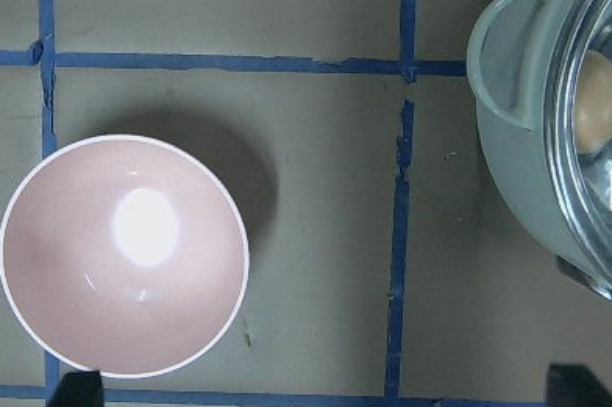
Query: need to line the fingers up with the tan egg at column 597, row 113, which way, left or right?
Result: Looks like right.
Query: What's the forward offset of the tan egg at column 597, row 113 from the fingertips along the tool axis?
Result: Still 248 millimetres.
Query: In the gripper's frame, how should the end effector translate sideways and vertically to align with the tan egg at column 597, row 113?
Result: The gripper should go 170 millimetres right and 38 millimetres up.
